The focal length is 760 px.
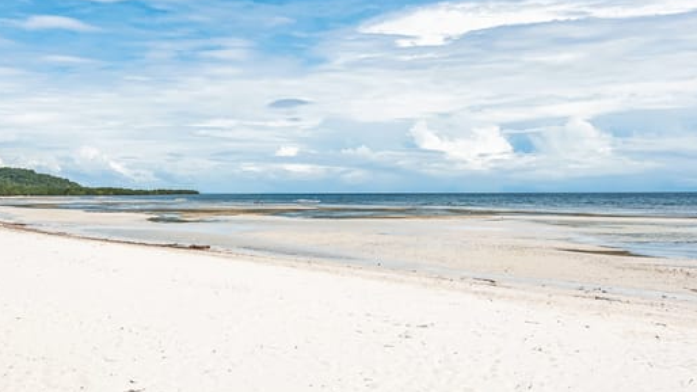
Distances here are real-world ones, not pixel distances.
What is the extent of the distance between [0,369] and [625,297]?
1308cm

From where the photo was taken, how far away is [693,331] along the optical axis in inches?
475

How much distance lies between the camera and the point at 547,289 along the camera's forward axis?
18.1 metres

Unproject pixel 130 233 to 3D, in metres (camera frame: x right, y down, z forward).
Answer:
(-11.03, 1.83, 38.02)

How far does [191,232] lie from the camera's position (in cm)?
4034

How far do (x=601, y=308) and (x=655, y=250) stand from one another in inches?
741

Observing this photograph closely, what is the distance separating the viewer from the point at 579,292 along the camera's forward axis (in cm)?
1783

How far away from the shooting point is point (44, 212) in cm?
6803

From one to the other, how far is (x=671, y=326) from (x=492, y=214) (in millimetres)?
63605

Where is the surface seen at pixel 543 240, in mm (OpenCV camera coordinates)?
(8952, 1910, 36982)

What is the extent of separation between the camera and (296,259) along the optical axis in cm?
2438

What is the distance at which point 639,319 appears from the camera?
43.1 ft

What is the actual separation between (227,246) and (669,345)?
72.5ft

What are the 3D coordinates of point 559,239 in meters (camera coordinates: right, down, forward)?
(10.03, 1.90, 38.28)

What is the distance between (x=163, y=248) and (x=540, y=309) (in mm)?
15830

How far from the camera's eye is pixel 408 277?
63.8ft

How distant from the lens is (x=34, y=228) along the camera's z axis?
39526 millimetres
